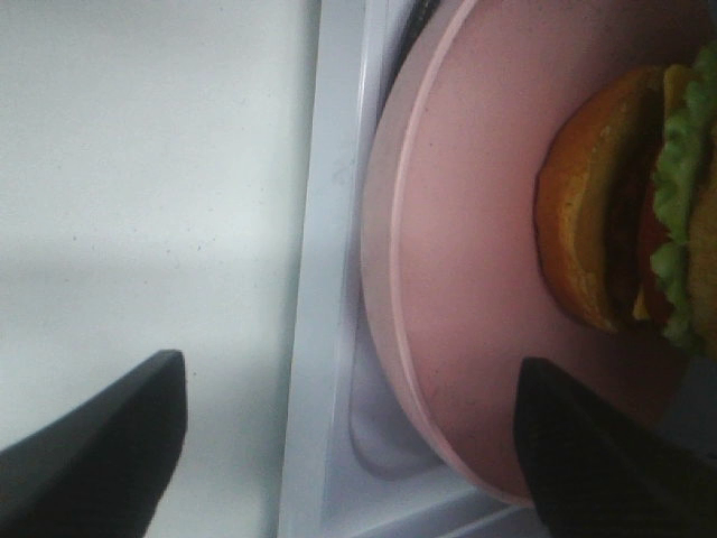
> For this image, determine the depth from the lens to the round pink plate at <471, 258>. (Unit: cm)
About 19.2cm
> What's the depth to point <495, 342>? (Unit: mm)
About 204mm
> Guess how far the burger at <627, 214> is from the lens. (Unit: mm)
About 188mm
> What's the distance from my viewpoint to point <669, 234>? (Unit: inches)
About 6.3in
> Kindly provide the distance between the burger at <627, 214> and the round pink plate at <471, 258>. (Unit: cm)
About 5.3cm
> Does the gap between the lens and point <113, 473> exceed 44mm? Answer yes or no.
Yes
